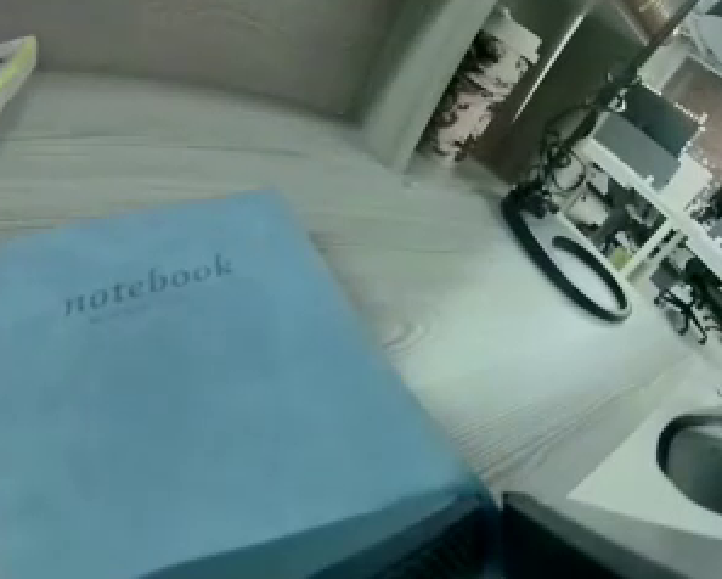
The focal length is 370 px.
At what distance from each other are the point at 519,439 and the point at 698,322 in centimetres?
354.6

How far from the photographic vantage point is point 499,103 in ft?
1.27

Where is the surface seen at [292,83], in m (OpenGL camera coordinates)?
(-0.085, 0.226, -0.402)

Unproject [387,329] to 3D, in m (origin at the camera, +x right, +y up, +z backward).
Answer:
(0.014, -0.022, -0.207)

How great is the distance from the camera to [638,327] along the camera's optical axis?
33.1 centimetres

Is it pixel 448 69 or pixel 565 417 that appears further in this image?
pixel 448 69

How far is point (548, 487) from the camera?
0.15 meters

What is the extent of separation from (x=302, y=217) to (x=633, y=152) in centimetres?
255.2

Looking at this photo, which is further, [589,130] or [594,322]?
[589,130]

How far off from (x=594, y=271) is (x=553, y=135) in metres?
0.18

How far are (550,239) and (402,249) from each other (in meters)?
0.20

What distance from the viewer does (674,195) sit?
1677mm

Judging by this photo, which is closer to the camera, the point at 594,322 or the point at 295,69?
the point at 594,322

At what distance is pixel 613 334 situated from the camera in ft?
0.98

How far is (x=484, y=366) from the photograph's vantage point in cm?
20.9

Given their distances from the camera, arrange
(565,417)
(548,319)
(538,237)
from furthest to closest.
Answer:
(538,237) → (548,319) → (565,417)

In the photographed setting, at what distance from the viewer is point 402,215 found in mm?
312

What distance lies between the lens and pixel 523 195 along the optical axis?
0.41m

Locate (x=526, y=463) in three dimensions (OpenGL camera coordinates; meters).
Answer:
(0.080, -0.091, -0.163)

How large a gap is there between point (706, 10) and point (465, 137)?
0.29 m

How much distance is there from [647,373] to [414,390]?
10.15 inches

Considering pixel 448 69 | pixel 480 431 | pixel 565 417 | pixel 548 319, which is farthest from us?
pixel 448 69

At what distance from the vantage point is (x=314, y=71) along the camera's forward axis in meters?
0.40
